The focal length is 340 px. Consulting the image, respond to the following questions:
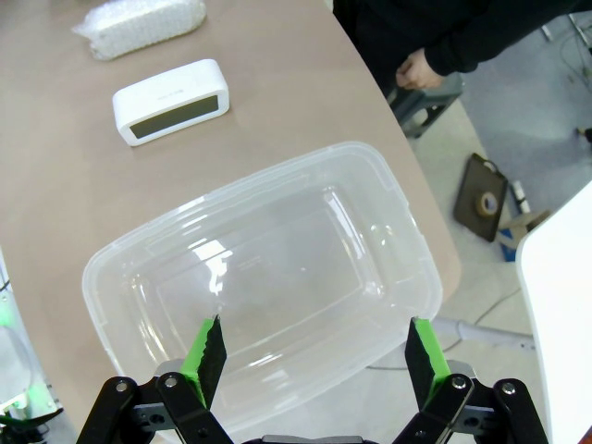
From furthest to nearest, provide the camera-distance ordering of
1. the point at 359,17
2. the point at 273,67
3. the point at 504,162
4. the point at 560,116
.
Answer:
the point at 560,116, the point at 504,162, the point at 359,17, the point at 273,67

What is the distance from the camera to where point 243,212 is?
39.7cm

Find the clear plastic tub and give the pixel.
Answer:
[370, 177]

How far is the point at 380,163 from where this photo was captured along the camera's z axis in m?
0.329

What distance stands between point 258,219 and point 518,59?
2.459 metres

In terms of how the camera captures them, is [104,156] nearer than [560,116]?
Yes

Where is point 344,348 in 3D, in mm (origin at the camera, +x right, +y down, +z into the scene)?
(55, 138, 367)

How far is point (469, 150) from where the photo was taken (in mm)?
1529

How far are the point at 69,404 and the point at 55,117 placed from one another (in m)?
0.393

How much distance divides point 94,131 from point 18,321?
37.8 centimetres

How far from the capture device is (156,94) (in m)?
0.329

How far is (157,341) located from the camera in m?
0.362

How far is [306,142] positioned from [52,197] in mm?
348

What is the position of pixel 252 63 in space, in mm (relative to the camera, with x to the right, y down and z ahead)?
(-61, -232, 429)

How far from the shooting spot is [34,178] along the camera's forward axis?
13.92 inches

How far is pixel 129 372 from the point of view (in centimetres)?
27.4

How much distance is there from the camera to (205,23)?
0.425 m

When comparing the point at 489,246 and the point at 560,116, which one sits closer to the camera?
the point at 489,246
